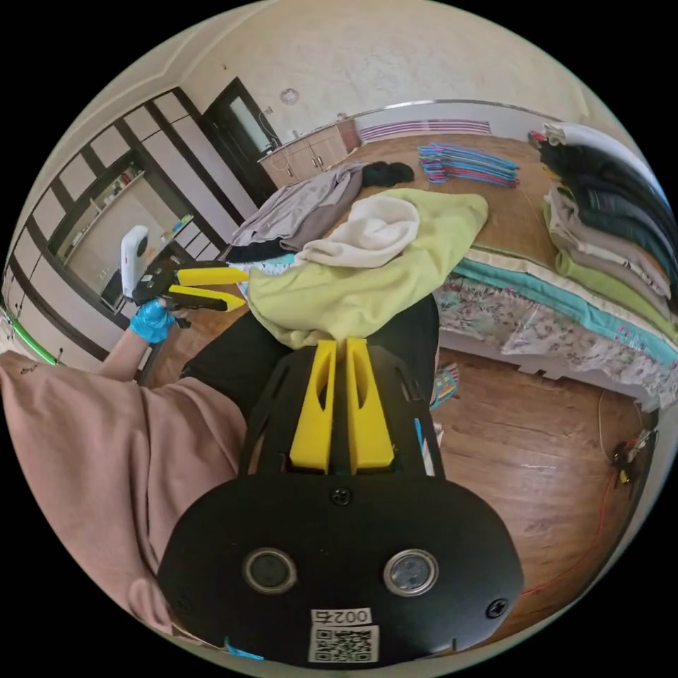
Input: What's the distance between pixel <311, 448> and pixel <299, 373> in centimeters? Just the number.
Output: 3.8
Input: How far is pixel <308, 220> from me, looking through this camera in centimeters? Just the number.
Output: 62.0
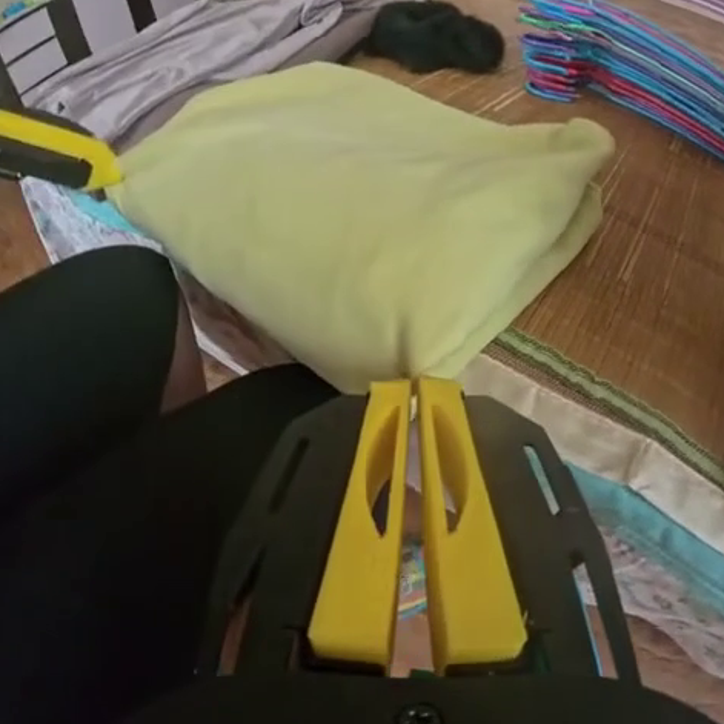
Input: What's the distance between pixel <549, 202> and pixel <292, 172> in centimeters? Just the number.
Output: 20.2
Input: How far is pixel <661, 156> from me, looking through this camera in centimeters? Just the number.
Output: 43.3
